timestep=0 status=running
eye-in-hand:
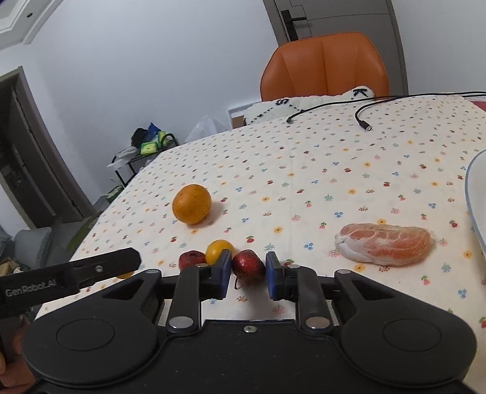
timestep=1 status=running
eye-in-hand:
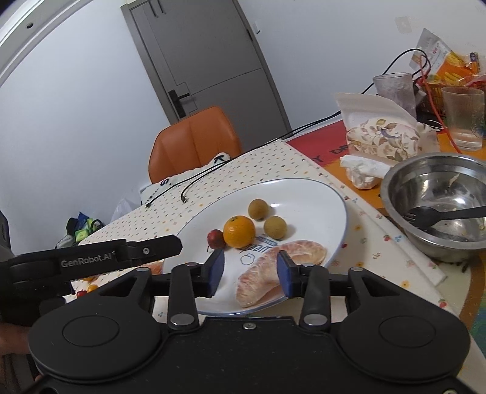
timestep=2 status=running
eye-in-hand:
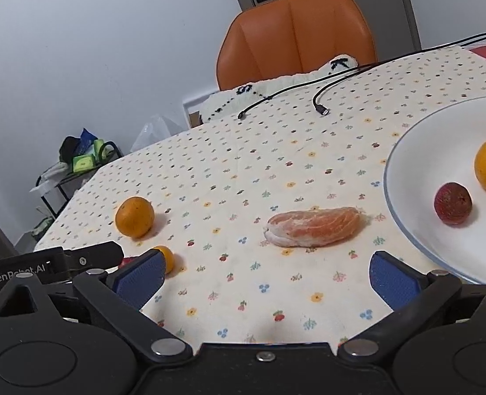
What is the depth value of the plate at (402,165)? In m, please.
around 0.21 m
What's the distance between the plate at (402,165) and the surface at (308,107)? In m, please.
around 0.27 m
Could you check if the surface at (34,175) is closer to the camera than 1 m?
no
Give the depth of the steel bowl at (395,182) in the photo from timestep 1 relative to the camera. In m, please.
around 0.20 m
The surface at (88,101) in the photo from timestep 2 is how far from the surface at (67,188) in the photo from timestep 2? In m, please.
around 0.63 m
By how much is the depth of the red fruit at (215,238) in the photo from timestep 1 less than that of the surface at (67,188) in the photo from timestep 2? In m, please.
1.76 m
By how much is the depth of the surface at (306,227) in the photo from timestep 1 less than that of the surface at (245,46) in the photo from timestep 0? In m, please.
1.12 m
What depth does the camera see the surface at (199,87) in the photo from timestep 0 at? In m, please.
around 1.60 m
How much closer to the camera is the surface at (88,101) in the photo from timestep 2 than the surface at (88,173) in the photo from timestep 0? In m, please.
0.51 m
